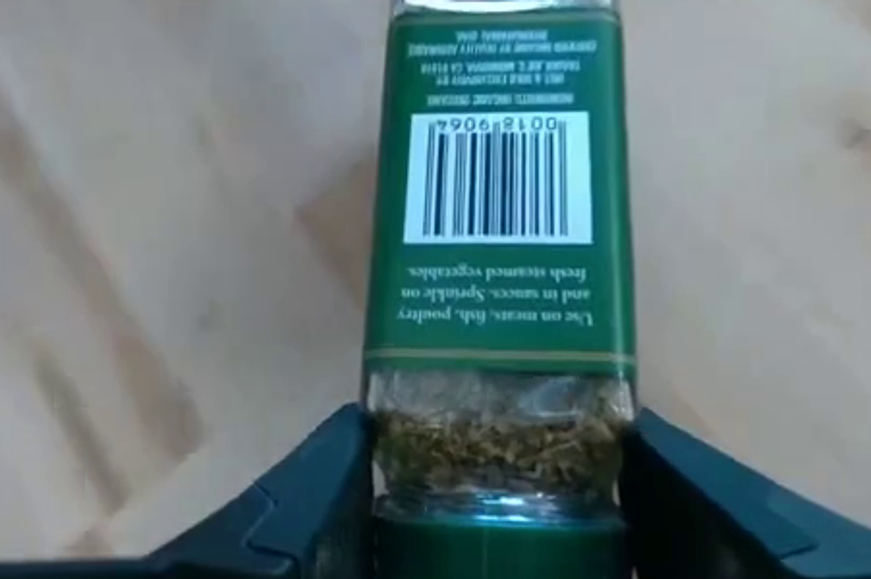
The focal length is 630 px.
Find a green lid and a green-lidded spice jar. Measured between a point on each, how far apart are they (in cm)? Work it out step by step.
Green lid: pixel (456, 564), depth ≈ 8.6 cm
Green-lidded spice jar: pixel (499, 325), depth ≈ 9.4 cm
Offset in the image plane ≈ 3.4 cm
Depth offset = 9.4 - 8.6 = 0.8 cm
Distance = sqrt(offset in the image plane^2 + depth offset^2) = sqrt(3.4^2 + 0.8^2) = 3.5 cm
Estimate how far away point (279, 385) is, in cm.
14.2
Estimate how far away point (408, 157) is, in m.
0.103
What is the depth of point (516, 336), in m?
0.094
